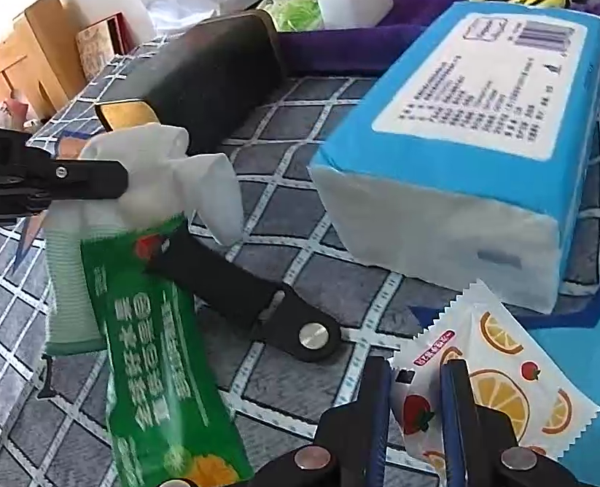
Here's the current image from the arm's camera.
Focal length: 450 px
Need depth of pixel (504, 57) from the camera. Report lengths in cm.
Its depth is about 16.3 centimetres.
Now find how far pixel (49, 177) is from pixel (306, 369). Report lengths in cm.
My estimate is 14.3 centimetres.
Where along the depth axis is pixel (49, 177), counting from the camera? Report lengths in cm.
Estimated at 18.3 centimetres.
Pixel (352, 149): less than 30 centimetres from camera? Reply YES or NO.
YES
